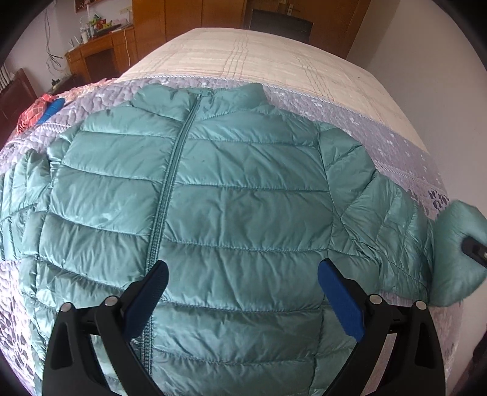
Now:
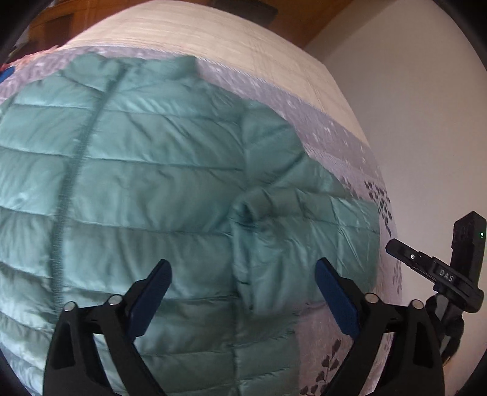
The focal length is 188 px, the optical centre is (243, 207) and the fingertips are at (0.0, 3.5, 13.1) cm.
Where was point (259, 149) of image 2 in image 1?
[338, 170]
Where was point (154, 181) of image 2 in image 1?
[249, 204]
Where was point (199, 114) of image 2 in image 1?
[280, 140]
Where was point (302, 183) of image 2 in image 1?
[377, 200]
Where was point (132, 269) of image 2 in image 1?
[232, 285]
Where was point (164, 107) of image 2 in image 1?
[247, 135]
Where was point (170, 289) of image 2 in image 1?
[267, 302]
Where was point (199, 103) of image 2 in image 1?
[278, 129]
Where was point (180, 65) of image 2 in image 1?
[249, 93]
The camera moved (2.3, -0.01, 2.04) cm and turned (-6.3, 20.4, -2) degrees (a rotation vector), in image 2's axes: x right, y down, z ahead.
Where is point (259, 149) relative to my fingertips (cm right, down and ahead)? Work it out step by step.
In image 1: (338, 170)
Lens distortion: too large to triangulate
Depth by eye: about 21.8 cm
Right of the camera: about 2.0 cm
Down from the camera: about -7.1 cm
From the fingertips = (right, down, depth) - fingertips = (2.0, -7.1, 21.8) - (0.0, 3.5, 13.1) = (2.0, -10.6, 8.7) cm
Would the fingertips close on that exact spot? no
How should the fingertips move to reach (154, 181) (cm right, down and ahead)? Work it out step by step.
In image 1: (249, 204)
Lens distortion: too large to triangulate
Depth by eye: about 15.8 cm
Right of the camera: about -8.2 cm
Down from the camera: about -2.5 cm
From the fingertips = (right, down, depth) - fingertips = (-8.2, -2.5, 15.8) - (0.0, 3.5, 13.1) = (-8.2, -6.0, 2.7) cm
Would the fingertips close on that exact spot? no
